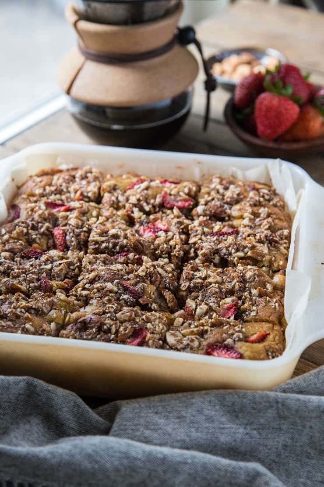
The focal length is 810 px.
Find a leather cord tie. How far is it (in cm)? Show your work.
Position in the image: (179, 38)
Endpoints: (79, 44), (215, 79)
Size in the image = √((215 - 79)² + (79 - 44)²) = 140 px
Real size ≈ 13.6 cm
Distance from the camera = focal length × real size / size in the image = 810 × 13.6 / 140 = 78.7 cm
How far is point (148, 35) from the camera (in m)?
0.76
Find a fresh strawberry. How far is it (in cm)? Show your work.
Position in the image: (274, 115)
Endpoints: (262, 138), (284, 96)
Size in the image = √((284 - 262)² + (138 - 96)²) = 47 px
Real size ≈ 4.6 cm
Distance from the camera = focal length × real size / size in the image = 810 × 4.6 / 47 = 79.3 cm
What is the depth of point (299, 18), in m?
1.11
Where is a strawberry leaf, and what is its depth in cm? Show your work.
Position in the image: (282, 89)
Endpoints: (264, 80), (303, 101)
Size in the image = √((303 - 264)² + (101 - 80)²) = 44 px
Real size ≈ 4.4 cm
Distance from the camera = focal length × real size / size in the image = 810 × 4.4 / 44 = 81.0 cm
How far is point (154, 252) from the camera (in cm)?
68.0
